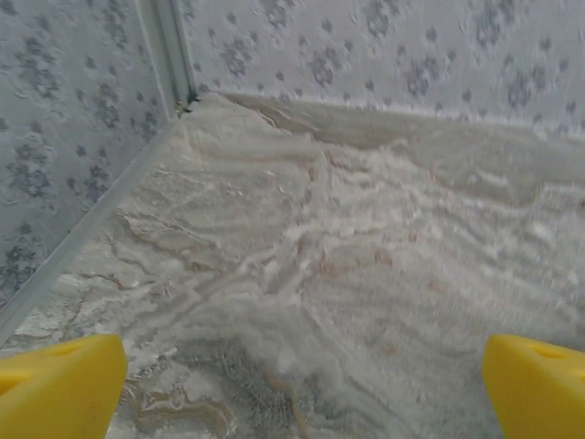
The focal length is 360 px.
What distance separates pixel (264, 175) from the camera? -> 349 mm
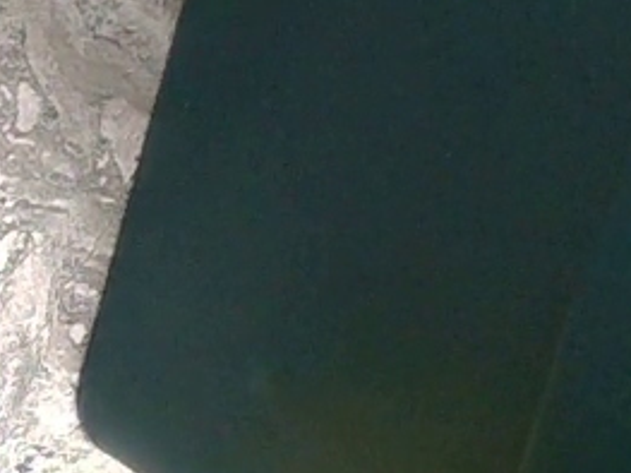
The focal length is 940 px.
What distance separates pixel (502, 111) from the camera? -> 87 mm
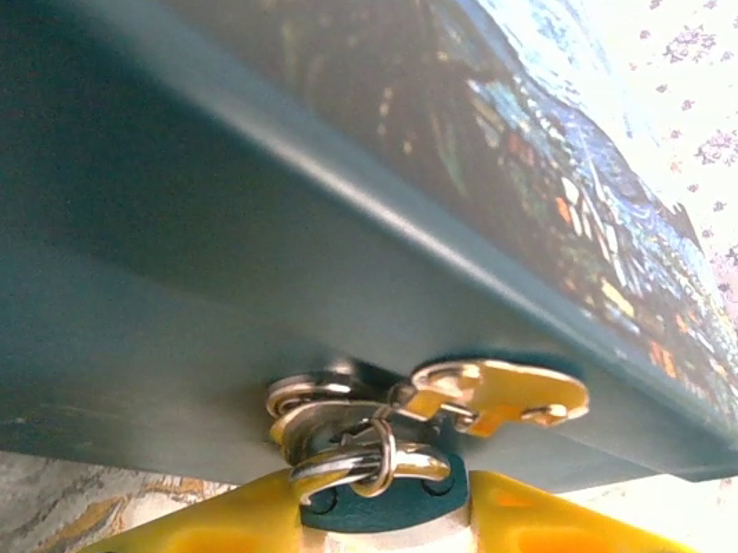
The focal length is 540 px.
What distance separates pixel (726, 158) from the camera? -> 572 mm
